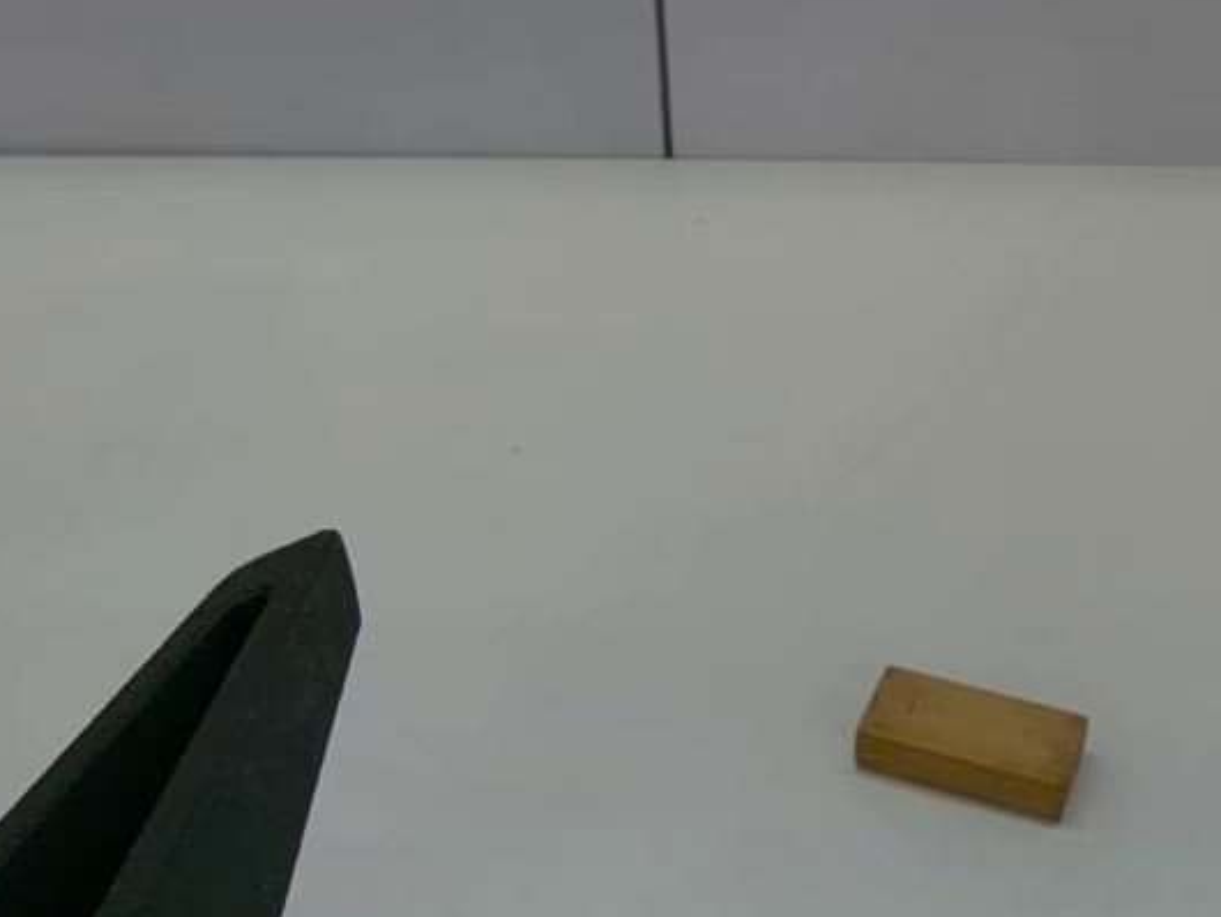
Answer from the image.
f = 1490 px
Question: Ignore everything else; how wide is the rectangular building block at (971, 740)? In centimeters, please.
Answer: 2.8

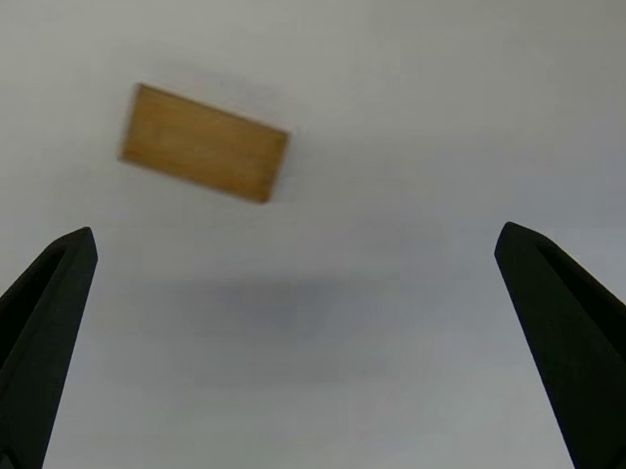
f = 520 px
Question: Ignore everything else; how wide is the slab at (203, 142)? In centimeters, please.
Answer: 2.9

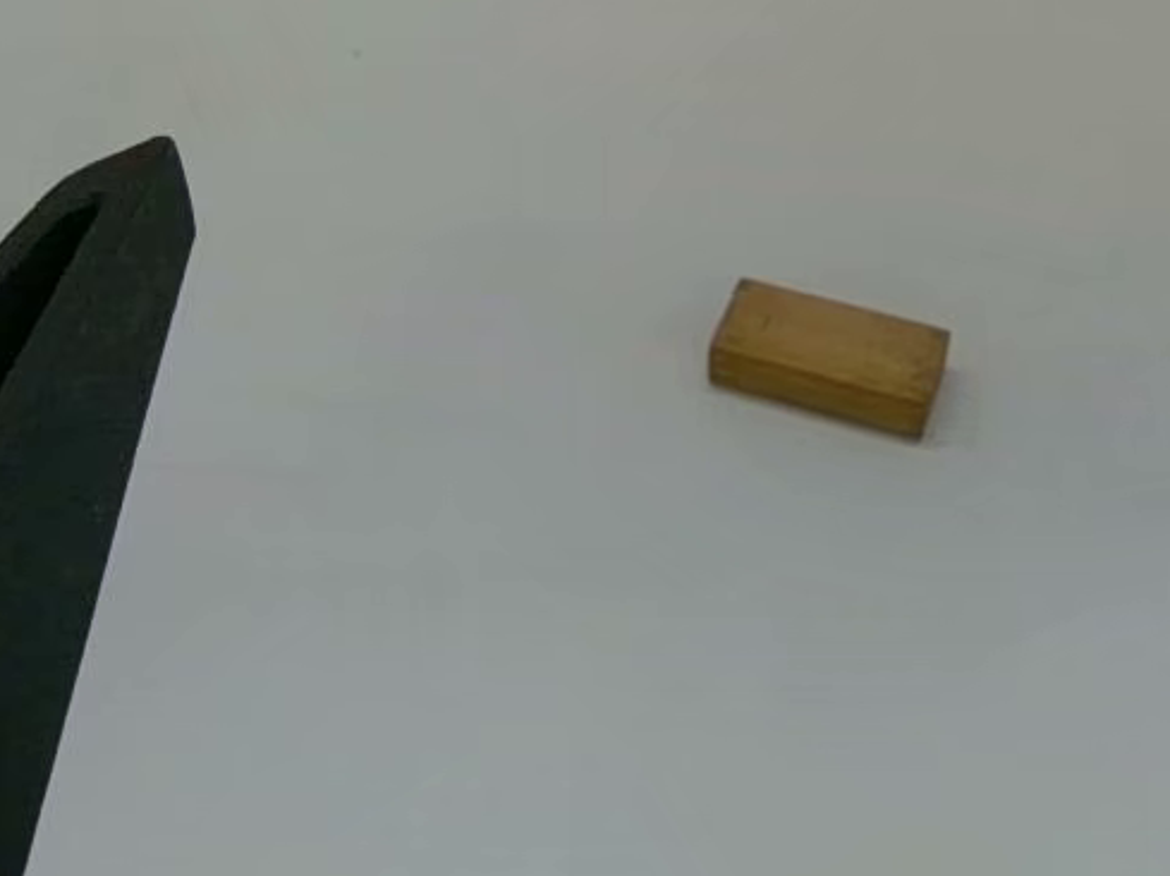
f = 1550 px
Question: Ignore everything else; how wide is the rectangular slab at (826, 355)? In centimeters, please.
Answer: 2.9

